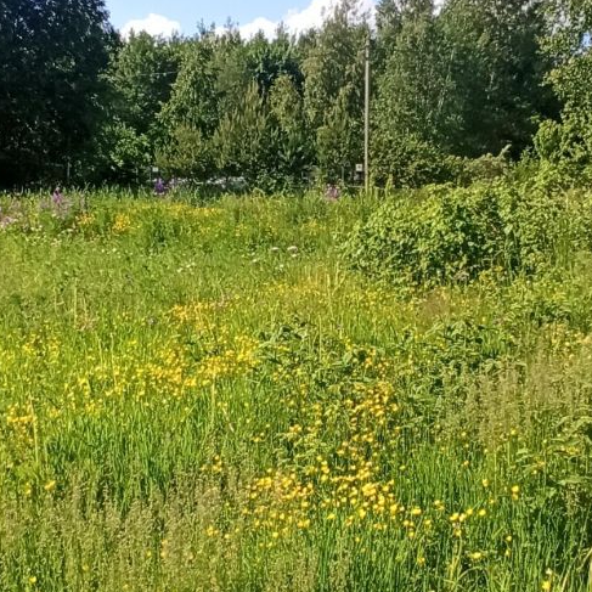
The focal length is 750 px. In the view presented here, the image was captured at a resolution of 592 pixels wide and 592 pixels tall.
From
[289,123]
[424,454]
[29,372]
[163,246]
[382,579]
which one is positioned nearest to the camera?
[382,579]

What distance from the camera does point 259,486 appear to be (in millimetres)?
3143

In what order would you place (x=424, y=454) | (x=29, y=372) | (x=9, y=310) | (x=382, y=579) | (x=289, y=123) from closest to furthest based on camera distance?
(x=382, y=579), (x=424, y=454), (x=29, y=372), (x=9, y=310), (x=289, y=123)

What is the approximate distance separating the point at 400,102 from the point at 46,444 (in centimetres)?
2797

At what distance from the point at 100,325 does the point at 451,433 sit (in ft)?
12.0

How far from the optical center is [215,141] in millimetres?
33811

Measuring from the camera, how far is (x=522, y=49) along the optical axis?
99.7 feet

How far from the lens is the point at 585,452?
297 cm

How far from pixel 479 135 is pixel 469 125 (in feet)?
1.96

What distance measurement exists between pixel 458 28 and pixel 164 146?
645 inches

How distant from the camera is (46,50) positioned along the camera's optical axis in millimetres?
29923

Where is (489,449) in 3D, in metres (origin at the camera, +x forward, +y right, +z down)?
(3.31, 0.87, 0.69)

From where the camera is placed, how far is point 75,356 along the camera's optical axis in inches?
212

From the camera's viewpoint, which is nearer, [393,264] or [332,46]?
[393,264]

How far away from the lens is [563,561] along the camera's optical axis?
8.25 ft

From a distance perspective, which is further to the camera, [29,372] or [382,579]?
[29,372]

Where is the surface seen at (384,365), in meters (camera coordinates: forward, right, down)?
(4.55, 0.54, 0.42)

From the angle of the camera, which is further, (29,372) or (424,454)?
(29,372)

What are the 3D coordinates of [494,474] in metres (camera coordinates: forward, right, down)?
(3.08, 0.83, 0.75)

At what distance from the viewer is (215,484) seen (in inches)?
120

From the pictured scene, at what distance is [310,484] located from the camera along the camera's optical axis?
125 inches

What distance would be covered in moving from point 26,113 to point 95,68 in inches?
133

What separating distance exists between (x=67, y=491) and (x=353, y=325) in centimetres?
315
